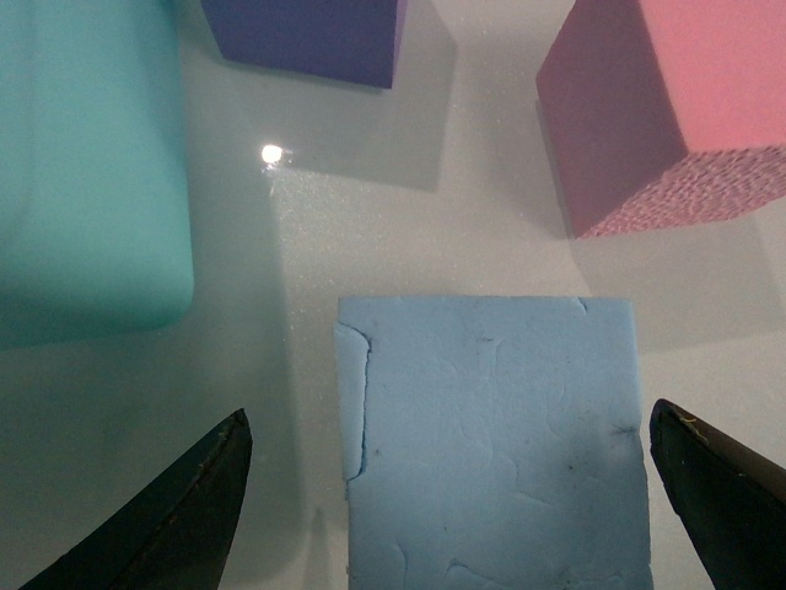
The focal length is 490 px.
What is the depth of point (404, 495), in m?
0.086
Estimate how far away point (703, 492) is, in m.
0.085
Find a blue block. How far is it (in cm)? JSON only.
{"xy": [495, 476], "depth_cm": 8.8}
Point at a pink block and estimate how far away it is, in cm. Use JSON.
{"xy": [661, 92], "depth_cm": 11.1}
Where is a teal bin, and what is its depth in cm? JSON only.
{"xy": [96, 234], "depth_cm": 8.6}
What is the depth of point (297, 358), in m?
0.155
